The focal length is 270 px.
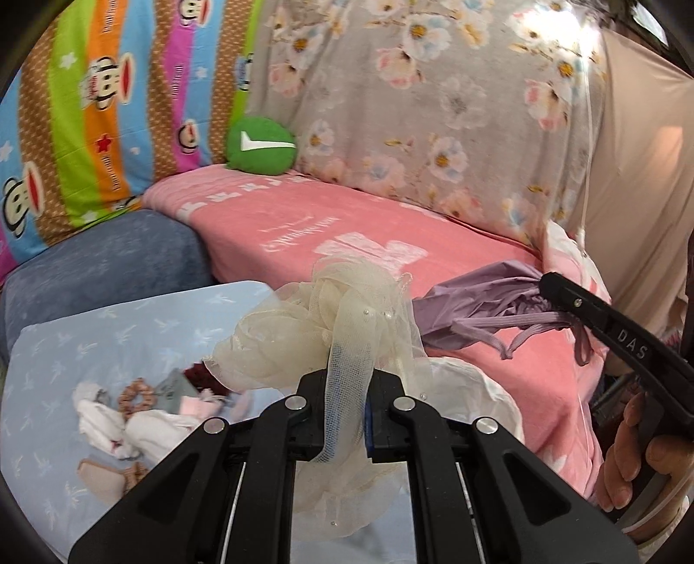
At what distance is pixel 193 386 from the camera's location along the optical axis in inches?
11.29

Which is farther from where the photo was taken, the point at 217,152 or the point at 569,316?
the point at 217,152

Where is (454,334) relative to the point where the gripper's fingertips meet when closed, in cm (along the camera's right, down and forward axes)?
(7.2, 0.1, 4.7)

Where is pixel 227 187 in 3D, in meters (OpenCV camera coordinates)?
(-0.472, -0.364, 0.882)

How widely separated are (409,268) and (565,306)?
0.490 meters

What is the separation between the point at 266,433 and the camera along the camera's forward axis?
0.208ft

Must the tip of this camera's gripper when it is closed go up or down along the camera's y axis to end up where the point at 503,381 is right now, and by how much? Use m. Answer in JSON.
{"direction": "down", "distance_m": 0.146}

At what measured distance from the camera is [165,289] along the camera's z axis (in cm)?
64.1

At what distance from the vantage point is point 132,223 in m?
0.673

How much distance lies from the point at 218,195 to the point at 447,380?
0.874 m

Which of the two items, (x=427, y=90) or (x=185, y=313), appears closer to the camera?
(x=185, y=313)

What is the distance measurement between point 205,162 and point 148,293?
2.343 ft

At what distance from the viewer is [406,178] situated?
101.2 cm

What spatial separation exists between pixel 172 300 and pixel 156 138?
73.3cm

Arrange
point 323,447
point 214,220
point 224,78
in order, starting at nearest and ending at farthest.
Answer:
1. point 323,447
2. point 214,220
3. point 224,78

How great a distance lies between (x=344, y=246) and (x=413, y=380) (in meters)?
0.538

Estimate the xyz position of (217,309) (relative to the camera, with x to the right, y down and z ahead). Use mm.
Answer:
(-252, 47, 450)

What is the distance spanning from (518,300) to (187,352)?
0.435 m

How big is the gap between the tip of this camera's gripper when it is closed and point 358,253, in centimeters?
51.7

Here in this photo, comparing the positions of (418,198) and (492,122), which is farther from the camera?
(418,198)

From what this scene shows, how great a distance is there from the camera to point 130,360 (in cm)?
30.0

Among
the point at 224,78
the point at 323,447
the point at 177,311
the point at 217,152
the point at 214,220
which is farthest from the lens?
the point at 217,152

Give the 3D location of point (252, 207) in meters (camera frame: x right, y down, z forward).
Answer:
(-0.309, -0.235, 0.758)

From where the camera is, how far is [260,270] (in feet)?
1.930

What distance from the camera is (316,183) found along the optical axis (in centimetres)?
109.7

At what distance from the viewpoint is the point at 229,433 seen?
0.064 metres

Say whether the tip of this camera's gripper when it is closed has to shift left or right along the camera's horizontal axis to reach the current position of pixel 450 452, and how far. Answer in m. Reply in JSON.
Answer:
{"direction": "right", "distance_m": 0.026}
